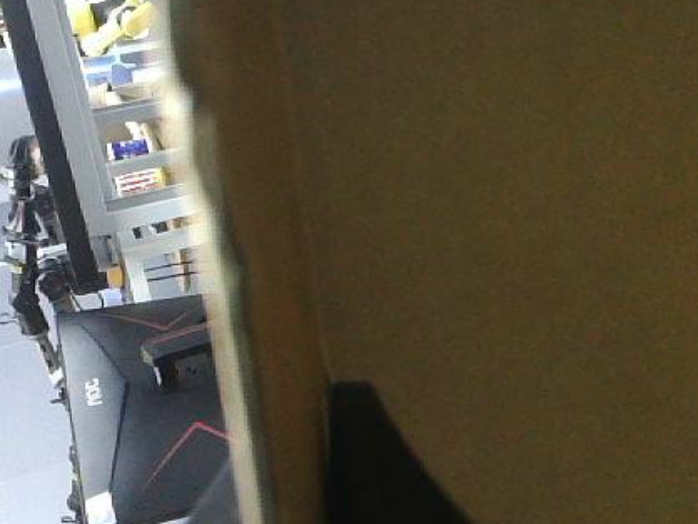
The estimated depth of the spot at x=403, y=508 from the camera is eight centimetres.
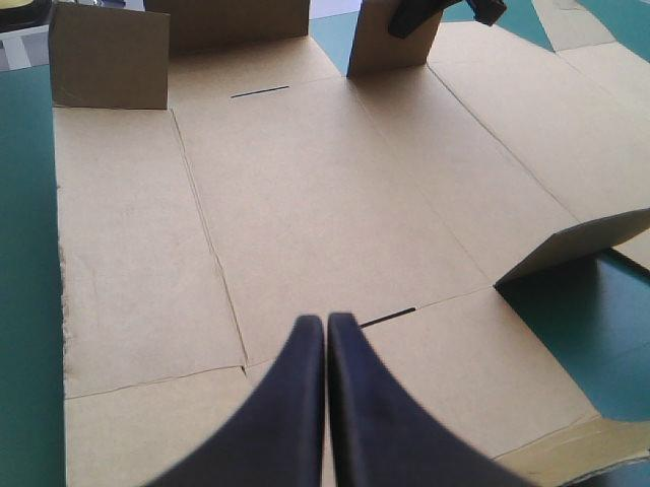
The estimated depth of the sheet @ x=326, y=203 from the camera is forty-three centimetres.
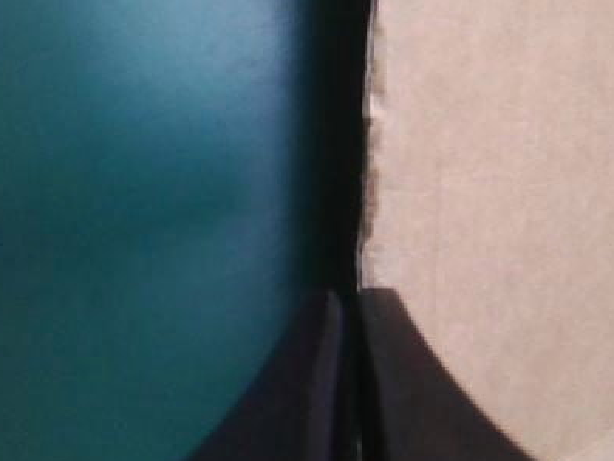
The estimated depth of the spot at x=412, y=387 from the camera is nine centimetres.
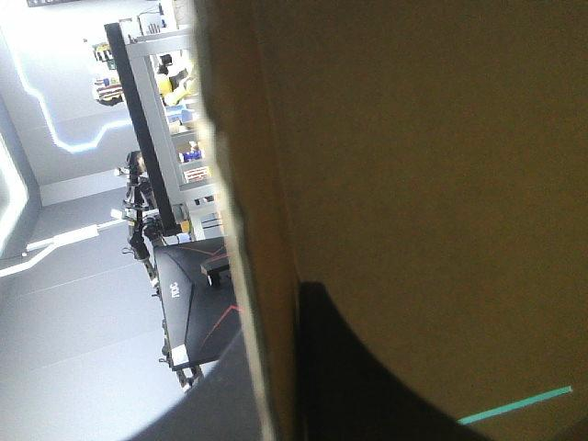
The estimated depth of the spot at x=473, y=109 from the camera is sixteen centimetres.
